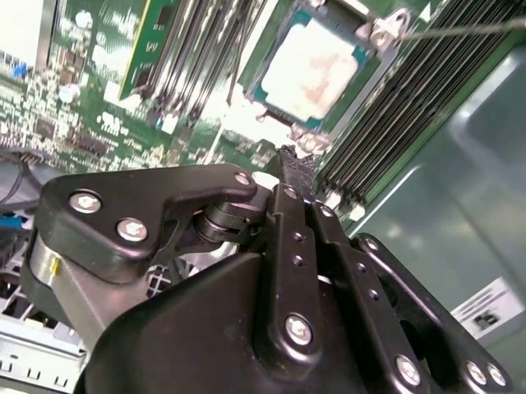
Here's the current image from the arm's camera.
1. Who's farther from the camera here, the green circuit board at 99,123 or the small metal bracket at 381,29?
The green circuit board
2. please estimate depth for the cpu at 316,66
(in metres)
0.178 metres
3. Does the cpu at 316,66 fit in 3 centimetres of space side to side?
No
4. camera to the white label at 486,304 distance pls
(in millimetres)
134 millimetres
